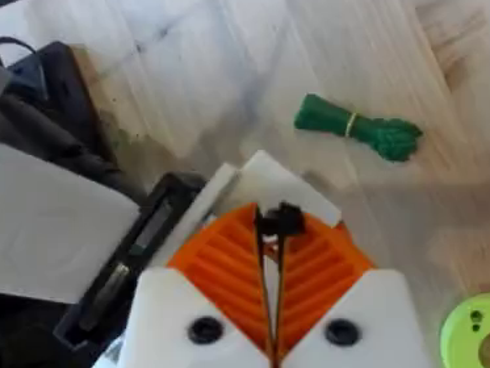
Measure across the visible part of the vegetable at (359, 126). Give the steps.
Real span ≈ 9.8 cm
Edges: (301, 106), (416, 147)
Span in the image = √((416 - 301)² + (147 - 106)²) = 122 px
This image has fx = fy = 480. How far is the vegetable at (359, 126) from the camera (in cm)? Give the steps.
Distance from the camera = focal length × real span / span in the image = 480 × 9.8 / 122 = 38.6 cm
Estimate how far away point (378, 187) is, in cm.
40.8
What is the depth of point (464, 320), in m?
0.38
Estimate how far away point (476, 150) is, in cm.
39.5
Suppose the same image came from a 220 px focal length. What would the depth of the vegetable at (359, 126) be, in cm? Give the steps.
Distance from the camera = focal length × real span / span in the image = 220 × 9.8 / 122 = 17.7 cm
